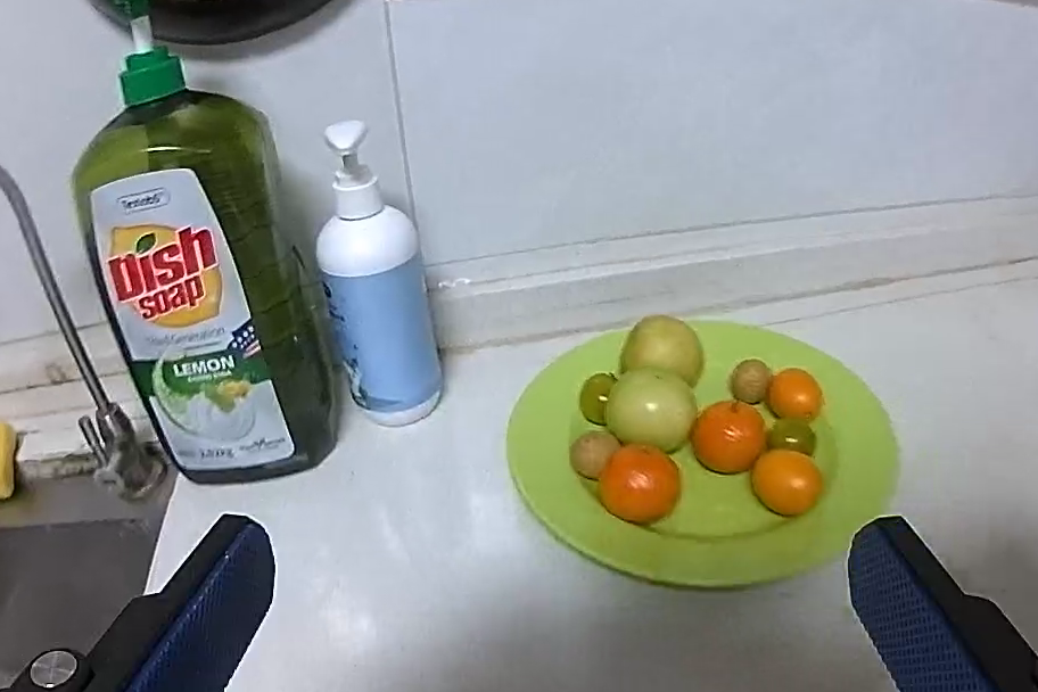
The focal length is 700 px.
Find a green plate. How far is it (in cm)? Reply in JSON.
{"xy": [717, 537], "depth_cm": 33.1}
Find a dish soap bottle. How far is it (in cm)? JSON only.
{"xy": [180, 199], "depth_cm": 29.3}
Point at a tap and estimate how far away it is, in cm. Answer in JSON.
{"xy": [129, 466], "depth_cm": 39.1}
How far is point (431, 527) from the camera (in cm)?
35.9
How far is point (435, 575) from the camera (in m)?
0.331
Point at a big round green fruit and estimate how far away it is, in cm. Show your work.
Pixel: (648, 404)
Edge pixels: (609, 399), (694, 417)
Size in the image = √((694 − 609)² + (417 − 399)²) = 87 px
Actual size ≈ 4.7 cm
Depth = focal length × actual size ÷ size in the image = 700 × 4.7 ÷ 87 = 37.8 cm
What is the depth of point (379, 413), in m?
0.421
